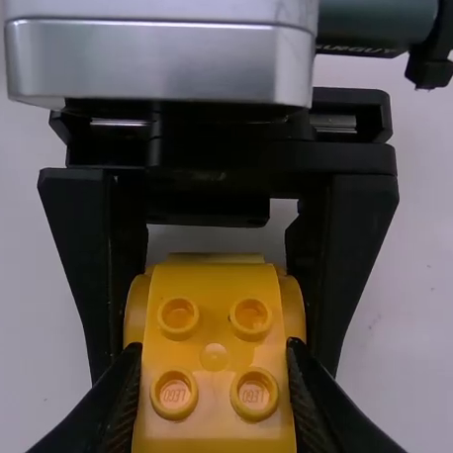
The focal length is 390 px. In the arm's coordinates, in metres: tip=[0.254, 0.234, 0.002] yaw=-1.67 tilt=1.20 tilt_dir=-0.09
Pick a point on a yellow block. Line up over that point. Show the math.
Yellow block: pixel (208, 316)
Going straight down, the gripper lands at: (213, 363)
Gap right in the picture ≈ -0.002 m
Gap up in the picture ≈ 0.007 m
Picture right, in the arm's axes = (cos(yaw), sin(yaw)) = (cos(-1.67), sin(-1.67)) = (-0.099, -0.995)
Picture up, in the arm's axes = (-sin(yaw), cos(yaw)) = (0.995, -0.099)
Move = gap right * picture right + gap up * picture up = -0.002 * (-0.099, -0.995) + 0.007 * (0.995, -0.099) = (0.007, 0.001) m
New position = tip + move = (0.254, 0.234) + (0.007, 0.001) = (0.261, 0.235) m
Length of the move = sqrt(0.007^2 + 0.001^2) = 0.007 m
Already lined up (within 0.02 m)? 0.007 < 0.02, so yes
